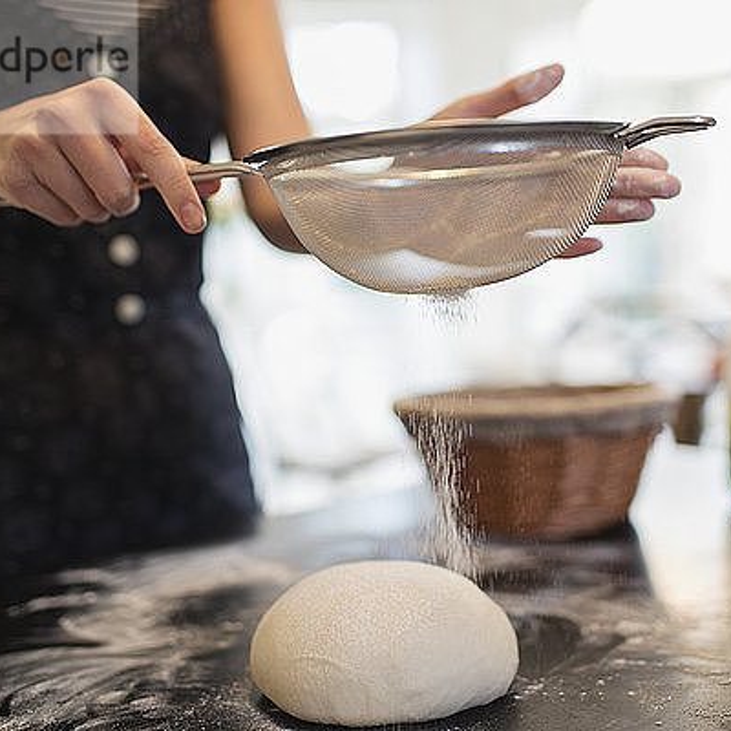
The 3D distance between the sieve rim at 434,137 and point 103,154 comes to 185 millimeters.
Of the sieve handle at 137,180 and the wicker basket at 538,454, the one with the larger depth is the wicker basket.
In terms of distance to the camera, between the sieve rim and point 41,466 the larger belongs to point 41,466.
From the viewpoint of this photo, the dough ball is 888 millimeters away.
The estimated distance from the wicker basket at 538,454 to the sieve handle at 137,180 is 385 millimeters.
From the look of it, point 103,154 is 870 millimeters from the camera.
Of point 492,220 and point 529,476, nearest the camera position is point 492,220.
Going straight from point 529,476 to the dough ball at 382,646 covers 302 millimeters.
